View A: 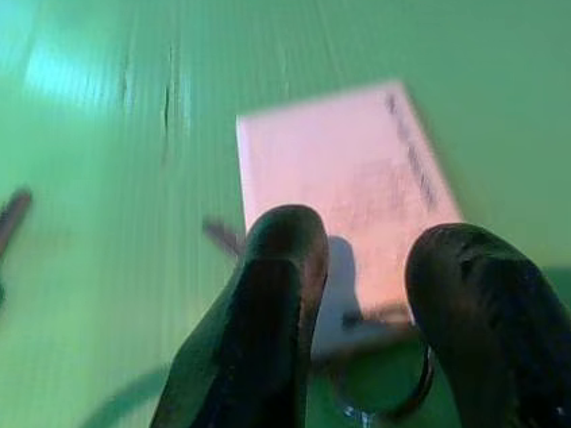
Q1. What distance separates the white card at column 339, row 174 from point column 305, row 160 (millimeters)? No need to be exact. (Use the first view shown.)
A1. about 11 mm

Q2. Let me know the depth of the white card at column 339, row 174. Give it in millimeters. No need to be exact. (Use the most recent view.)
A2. about 136 mm

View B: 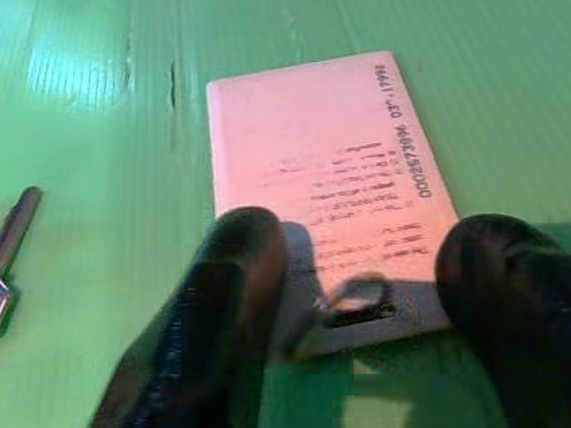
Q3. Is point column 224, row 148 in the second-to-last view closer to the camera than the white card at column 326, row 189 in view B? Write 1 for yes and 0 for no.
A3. 0

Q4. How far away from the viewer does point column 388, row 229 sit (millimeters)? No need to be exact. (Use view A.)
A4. about 123 mm

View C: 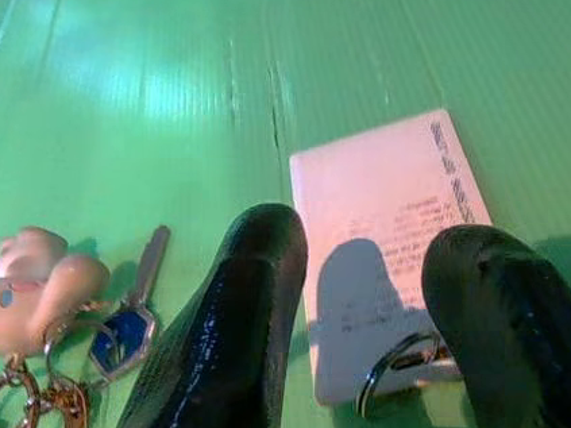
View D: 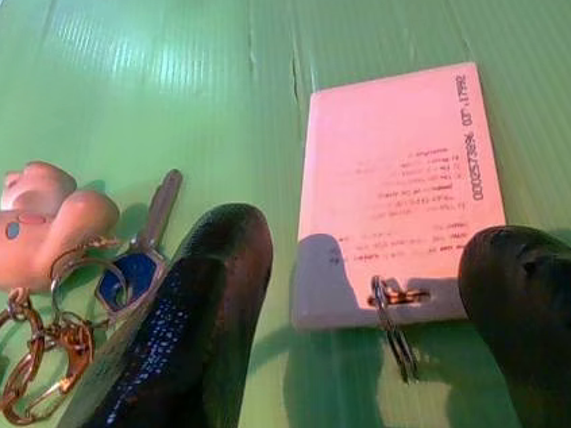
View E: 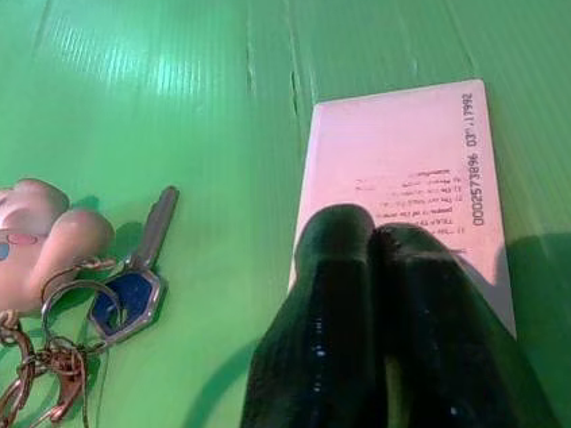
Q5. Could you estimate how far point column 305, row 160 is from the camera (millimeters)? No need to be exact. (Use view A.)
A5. about 141 mm

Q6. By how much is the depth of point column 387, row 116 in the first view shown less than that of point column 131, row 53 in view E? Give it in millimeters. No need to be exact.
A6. 76 mm

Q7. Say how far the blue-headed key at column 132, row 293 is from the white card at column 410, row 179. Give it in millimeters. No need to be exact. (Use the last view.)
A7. about 78 mm

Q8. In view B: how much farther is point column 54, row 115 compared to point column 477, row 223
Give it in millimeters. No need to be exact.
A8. about 69 mm

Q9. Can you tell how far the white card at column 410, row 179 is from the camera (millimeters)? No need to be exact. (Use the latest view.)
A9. about 132 mm

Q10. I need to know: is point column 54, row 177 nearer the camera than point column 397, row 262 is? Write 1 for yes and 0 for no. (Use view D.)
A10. 0

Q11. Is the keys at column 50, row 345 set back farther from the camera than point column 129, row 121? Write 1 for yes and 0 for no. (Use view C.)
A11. 0

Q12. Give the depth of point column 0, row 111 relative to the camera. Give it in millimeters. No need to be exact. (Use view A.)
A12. about 189 mm

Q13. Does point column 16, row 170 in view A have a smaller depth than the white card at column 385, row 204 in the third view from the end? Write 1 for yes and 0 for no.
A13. 0

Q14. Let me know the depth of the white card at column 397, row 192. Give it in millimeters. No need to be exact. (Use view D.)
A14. about 132 mm

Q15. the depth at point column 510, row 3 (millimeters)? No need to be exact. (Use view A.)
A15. about 166 mm

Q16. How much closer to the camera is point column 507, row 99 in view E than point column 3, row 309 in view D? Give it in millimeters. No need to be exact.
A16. 30 mm

